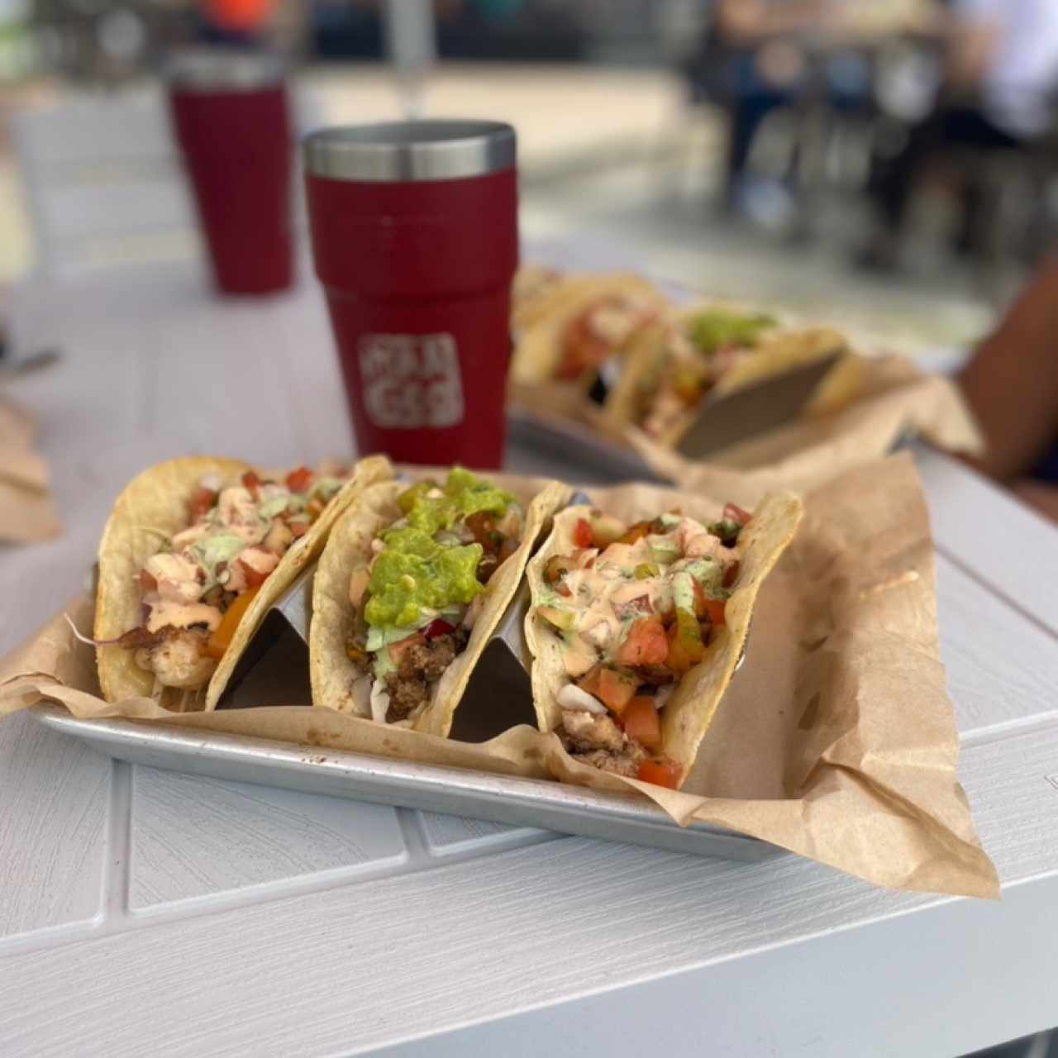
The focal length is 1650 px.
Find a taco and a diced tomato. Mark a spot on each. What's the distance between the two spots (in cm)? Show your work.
Taco: at (204, 569), depth ≈ 59.1 cm
Diced tomato: at (229, 626), depth ≈ 57.0 cm
Offset in the image plane ≈ 2.3 cm
Depth offset = 59.1 - 57.0 = 2.1 cm
Distance = √(offset in the image plane² + depth offset²) = √(2.3² + 2.1²) = 3.1 cm
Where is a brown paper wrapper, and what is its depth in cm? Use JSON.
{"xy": [797, 442], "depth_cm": 80.6}
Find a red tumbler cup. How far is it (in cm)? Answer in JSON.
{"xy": [419, 279], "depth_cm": 66.0}
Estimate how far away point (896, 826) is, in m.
0.50
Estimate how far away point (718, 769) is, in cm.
55.0
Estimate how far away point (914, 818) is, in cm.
50.1
